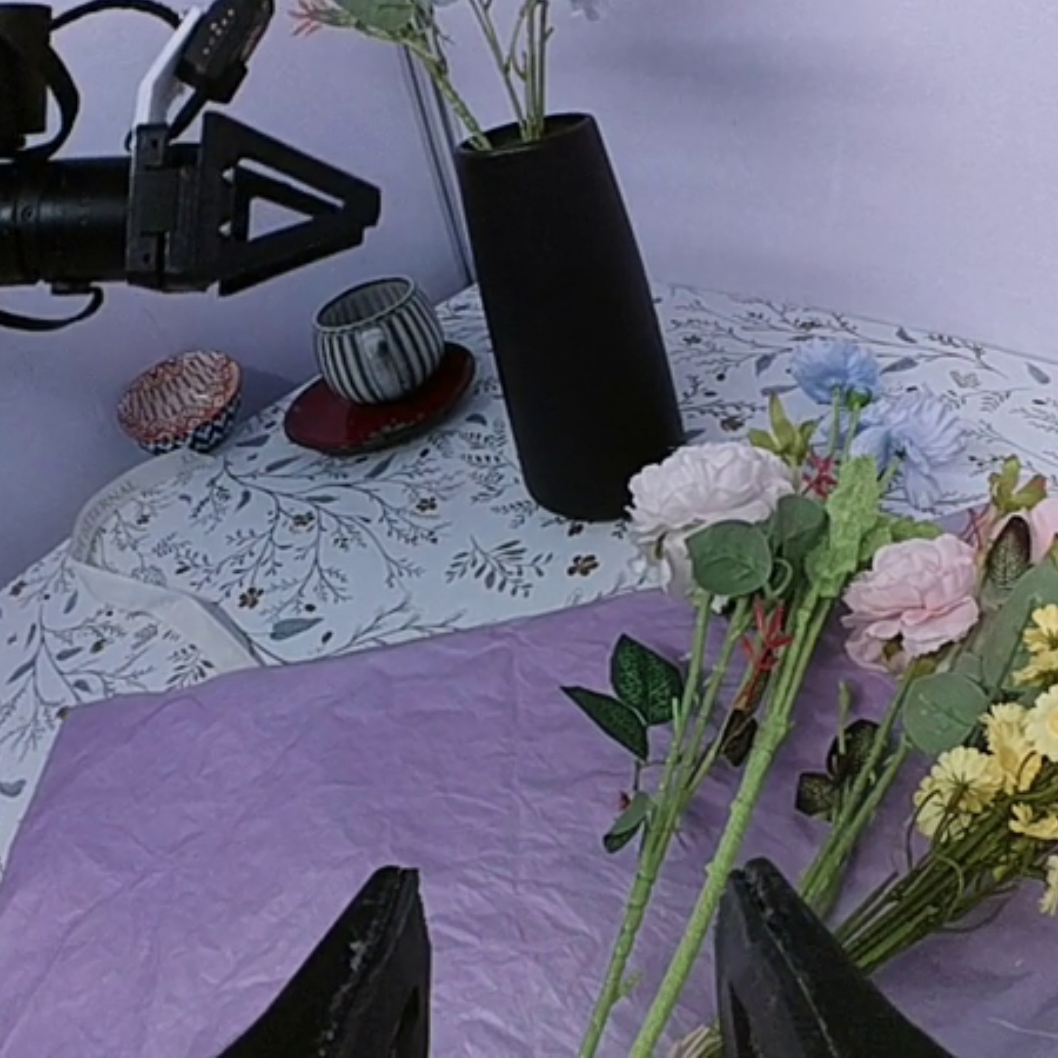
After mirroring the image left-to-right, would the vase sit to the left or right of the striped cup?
Left

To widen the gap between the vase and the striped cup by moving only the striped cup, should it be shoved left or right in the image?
Left

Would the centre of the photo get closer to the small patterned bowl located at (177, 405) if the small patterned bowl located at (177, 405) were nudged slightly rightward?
Yes

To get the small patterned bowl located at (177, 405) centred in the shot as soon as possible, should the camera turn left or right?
Left

